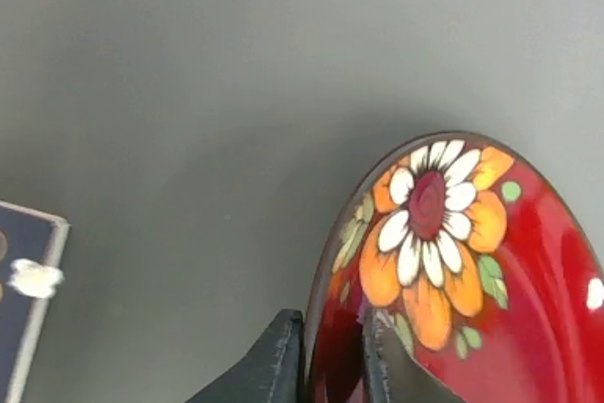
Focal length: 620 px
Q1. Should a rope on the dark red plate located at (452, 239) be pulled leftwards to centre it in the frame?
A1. Yes.

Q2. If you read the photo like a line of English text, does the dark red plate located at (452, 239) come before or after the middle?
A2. After.

